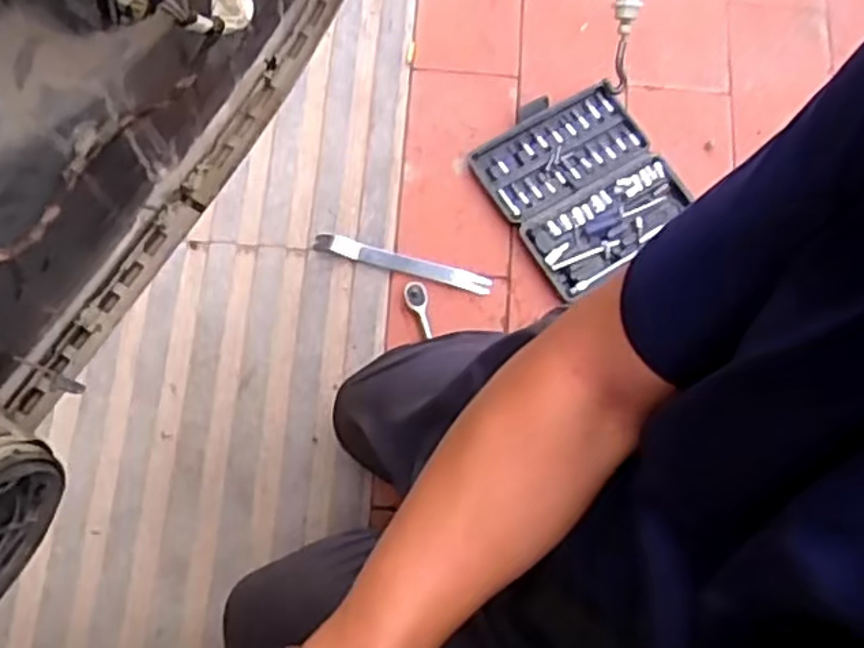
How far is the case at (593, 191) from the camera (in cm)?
108.9
